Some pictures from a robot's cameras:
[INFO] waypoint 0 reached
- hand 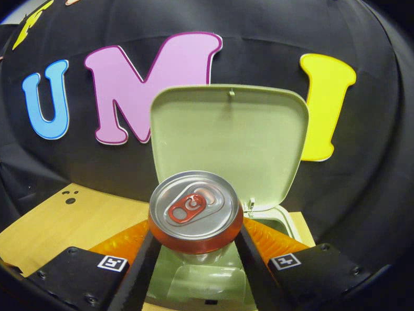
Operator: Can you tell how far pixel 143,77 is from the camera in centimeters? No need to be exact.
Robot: 31
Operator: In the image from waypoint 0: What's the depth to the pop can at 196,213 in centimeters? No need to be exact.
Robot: 9
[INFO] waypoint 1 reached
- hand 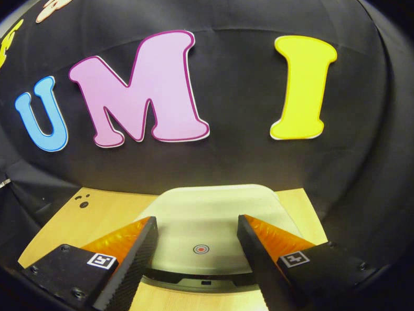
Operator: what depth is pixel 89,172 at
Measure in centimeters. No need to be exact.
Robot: 58
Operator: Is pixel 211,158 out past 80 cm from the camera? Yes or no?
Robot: no
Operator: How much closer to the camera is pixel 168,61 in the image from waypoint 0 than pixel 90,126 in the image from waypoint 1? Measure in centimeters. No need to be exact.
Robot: 11
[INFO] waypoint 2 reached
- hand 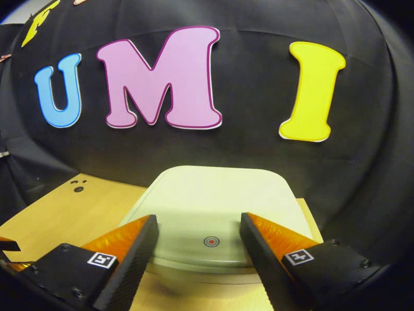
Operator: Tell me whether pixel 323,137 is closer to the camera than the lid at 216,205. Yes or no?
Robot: no
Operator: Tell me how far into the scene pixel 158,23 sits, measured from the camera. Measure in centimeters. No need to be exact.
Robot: 28
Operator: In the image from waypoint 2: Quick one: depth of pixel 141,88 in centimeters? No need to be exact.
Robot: 38
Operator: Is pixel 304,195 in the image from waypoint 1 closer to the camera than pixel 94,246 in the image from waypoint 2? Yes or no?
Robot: no
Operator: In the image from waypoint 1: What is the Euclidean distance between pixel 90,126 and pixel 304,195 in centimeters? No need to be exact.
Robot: 81
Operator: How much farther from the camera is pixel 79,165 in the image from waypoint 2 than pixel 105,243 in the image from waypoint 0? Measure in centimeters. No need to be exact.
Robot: 60
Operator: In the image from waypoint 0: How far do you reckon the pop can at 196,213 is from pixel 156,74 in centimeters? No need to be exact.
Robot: 33
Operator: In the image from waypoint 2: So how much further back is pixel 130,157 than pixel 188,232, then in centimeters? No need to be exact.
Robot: 40
